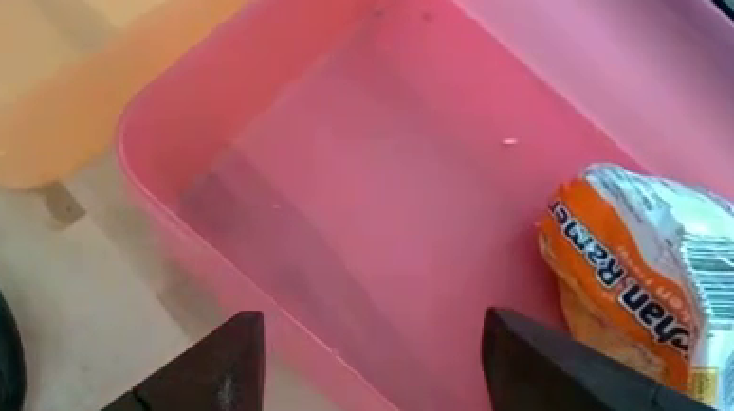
- required gripper move to reach the pink bin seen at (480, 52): right 5.5 cm, then up 3.7 cm, then forward 18.5 cm
- fingers to the ramen packet seen at (683, 302) forward along the gripper's pointing direction: 7.4 cm
- the ramen packet seen at (683, 302) L-R distance from jaws: right 9.8 cm
